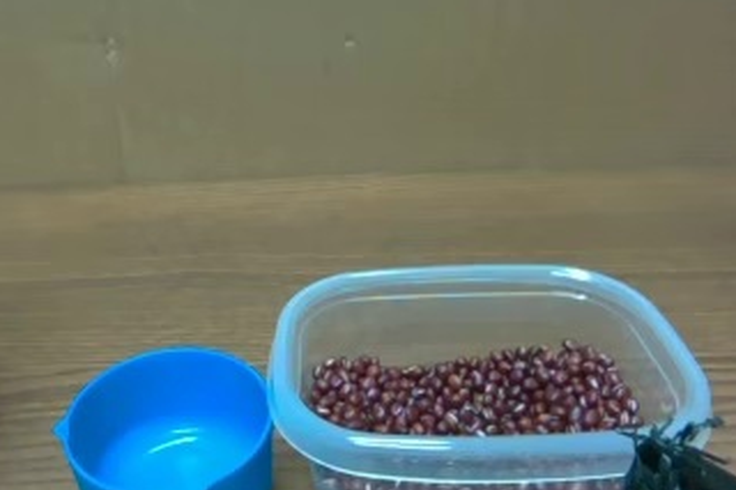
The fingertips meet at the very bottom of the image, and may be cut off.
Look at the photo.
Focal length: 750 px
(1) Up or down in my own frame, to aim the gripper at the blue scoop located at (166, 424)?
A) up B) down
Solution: B
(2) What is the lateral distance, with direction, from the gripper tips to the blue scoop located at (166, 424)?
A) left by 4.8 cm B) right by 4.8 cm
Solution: A
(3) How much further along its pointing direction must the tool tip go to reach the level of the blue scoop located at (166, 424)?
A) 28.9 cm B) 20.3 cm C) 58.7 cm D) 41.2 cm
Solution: B
